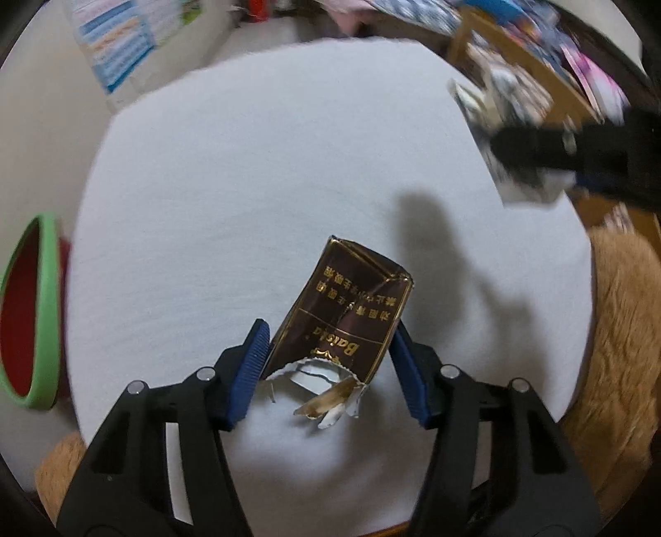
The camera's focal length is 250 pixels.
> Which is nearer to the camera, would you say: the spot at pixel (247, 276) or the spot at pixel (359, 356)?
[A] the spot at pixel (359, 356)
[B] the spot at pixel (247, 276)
A
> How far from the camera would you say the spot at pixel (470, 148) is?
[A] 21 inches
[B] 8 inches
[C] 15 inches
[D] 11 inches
B
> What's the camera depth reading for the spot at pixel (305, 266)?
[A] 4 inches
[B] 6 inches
B
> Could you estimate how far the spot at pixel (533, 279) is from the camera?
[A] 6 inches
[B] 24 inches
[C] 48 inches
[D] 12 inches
A
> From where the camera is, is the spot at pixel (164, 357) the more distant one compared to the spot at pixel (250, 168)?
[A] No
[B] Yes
A
